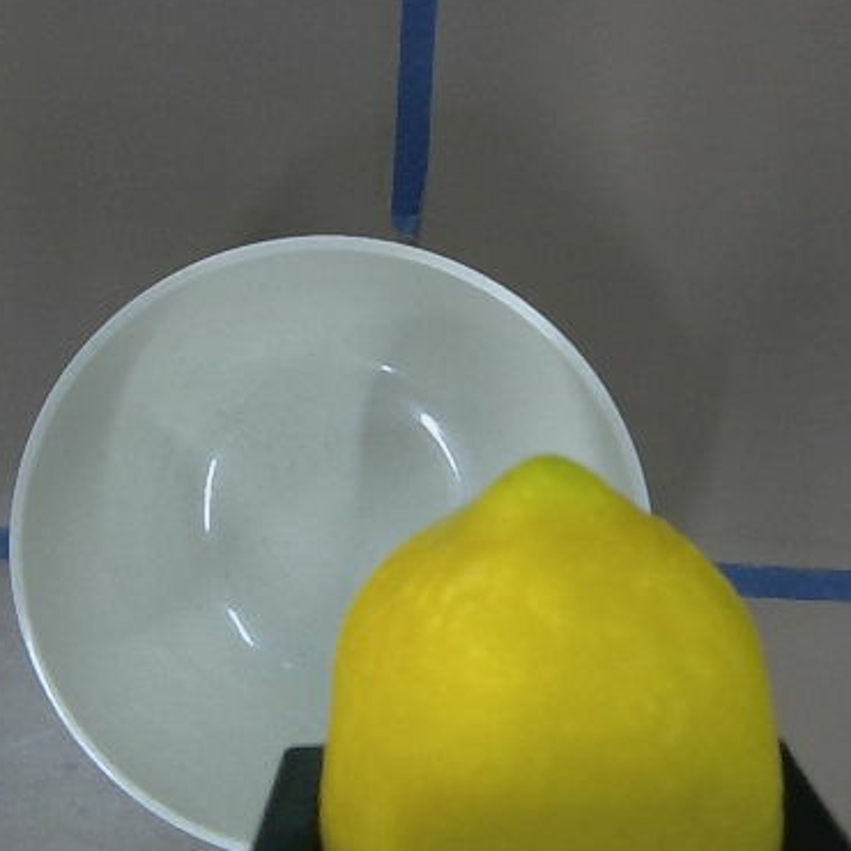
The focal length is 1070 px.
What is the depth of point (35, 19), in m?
0.31
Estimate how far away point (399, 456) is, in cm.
31.7
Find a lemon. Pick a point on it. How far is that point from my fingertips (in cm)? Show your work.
Where the fingertips would meet: at (529, 796), depth ≈ 16.0 cm
Lemon: at (555, 780), depth ≈ 12.1 cm
Ahead = object depth - fingertip depth = 12.1 - 16.0 = -3.9 cm
Right of the fingertips ≈ 0.0 cm
Down from the fingertips ≈ -1.6 cm
Total distance = √(ahead² + right² + down²) = √((-3.9)² + 0.0² + (-1.6)²) = 4.2 cm
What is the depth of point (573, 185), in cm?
30.9
